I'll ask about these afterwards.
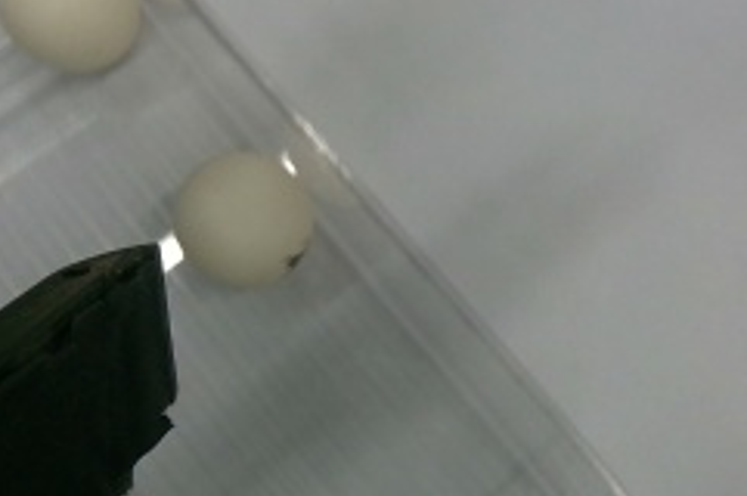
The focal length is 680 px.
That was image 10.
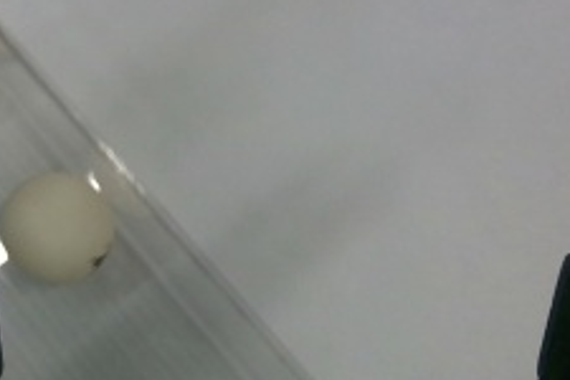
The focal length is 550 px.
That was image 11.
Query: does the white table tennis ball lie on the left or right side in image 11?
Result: left
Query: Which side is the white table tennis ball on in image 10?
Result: left
